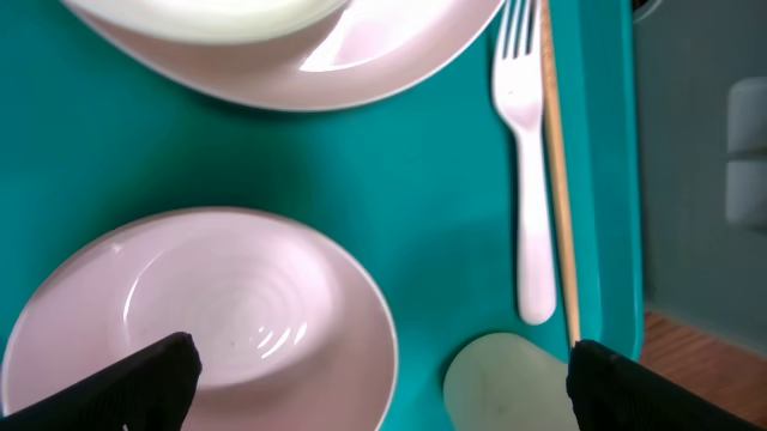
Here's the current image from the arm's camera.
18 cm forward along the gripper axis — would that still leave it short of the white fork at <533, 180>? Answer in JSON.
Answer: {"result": false}
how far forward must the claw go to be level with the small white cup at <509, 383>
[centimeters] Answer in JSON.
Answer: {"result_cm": 4.8}
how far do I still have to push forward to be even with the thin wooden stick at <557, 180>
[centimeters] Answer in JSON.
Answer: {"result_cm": 11.4}
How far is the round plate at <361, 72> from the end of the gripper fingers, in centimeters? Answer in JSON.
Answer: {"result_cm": 10.8}
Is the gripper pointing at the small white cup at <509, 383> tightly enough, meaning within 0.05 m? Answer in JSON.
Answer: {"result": false}
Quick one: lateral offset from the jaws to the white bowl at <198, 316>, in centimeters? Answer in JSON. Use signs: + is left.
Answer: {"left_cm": 7.9}
